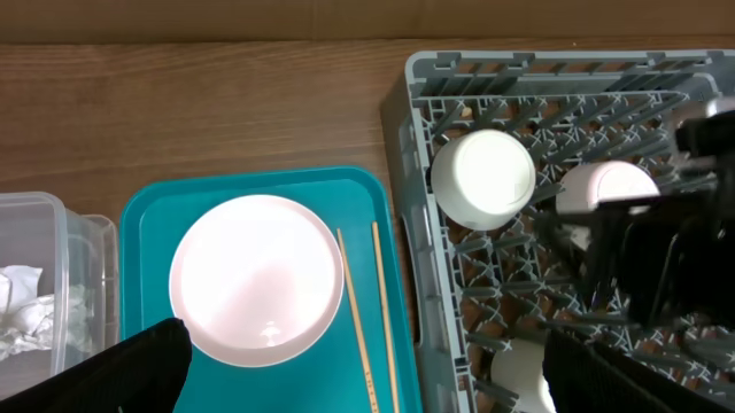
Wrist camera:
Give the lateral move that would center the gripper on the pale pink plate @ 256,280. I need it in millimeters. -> Left by 129 mm.
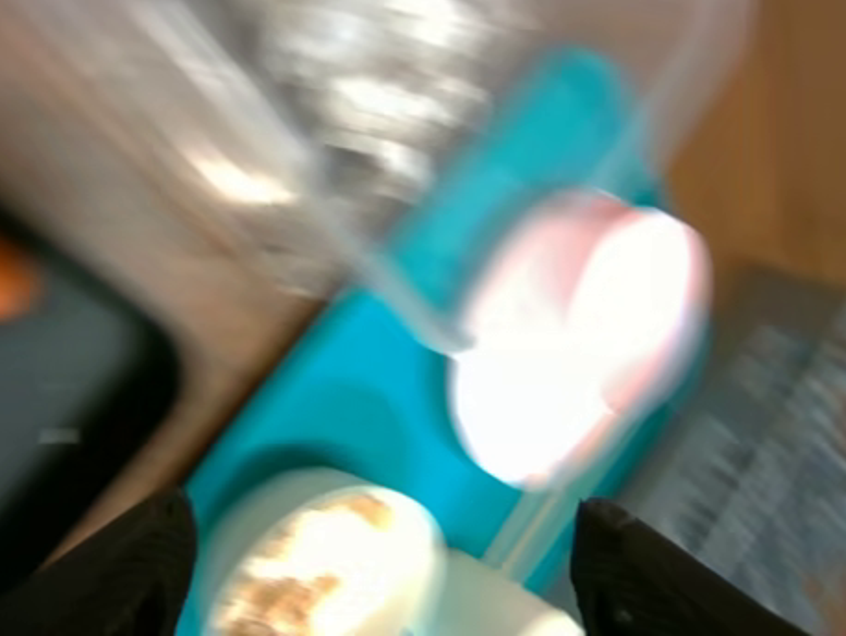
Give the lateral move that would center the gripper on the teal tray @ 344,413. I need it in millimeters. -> Left by 20 mm.
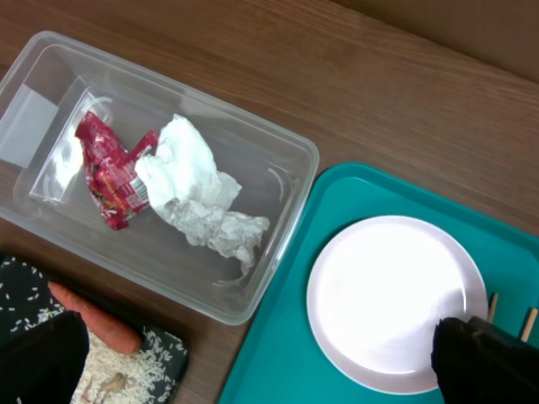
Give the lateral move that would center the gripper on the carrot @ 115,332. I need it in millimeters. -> Left by 161 mm.
